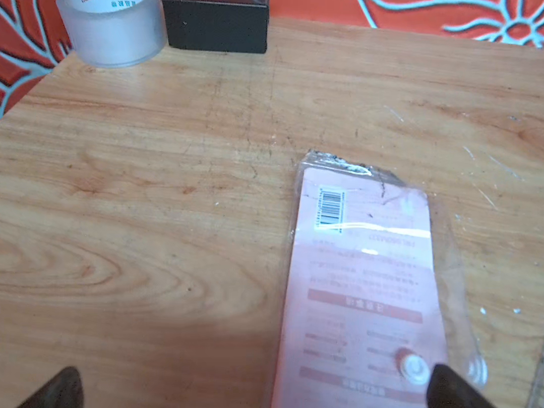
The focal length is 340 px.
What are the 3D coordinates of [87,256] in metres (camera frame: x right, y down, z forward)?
(-0.112, 0.029, 0.199)

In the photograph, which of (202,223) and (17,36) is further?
(17,36)

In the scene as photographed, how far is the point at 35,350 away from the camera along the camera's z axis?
0.544ft

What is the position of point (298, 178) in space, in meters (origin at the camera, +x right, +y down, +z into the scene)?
(0.018, -0.017, 0.238)

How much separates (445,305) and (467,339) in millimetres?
18

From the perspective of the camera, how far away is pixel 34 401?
0.076m

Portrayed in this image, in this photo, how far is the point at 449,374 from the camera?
0.300ft

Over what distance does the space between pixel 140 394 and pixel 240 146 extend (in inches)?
6.64

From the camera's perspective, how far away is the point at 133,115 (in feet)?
0.919

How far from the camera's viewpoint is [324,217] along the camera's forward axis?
212 millimetres

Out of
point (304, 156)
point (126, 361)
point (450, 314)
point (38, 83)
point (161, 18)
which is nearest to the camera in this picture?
point (126, 361)

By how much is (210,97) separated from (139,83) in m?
0.072

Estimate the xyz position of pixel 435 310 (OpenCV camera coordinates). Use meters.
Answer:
(0.084, 0.051, 0.182)

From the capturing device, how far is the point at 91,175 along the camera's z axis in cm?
23.7

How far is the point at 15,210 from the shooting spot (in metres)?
0.216

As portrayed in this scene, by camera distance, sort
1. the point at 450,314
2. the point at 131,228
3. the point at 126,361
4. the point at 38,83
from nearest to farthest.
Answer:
the point at 126,361 < the point at 450,314 < the point at 131,228 < the point at 38,83

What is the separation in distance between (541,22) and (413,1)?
144 millimetres

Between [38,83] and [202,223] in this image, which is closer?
[202,223]

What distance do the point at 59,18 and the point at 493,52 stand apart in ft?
1.546

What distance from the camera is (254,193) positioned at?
0.234 metres

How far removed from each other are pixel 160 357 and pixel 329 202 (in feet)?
0.415

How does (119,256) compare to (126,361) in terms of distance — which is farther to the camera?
(119,256)

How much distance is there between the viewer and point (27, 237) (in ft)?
0.669
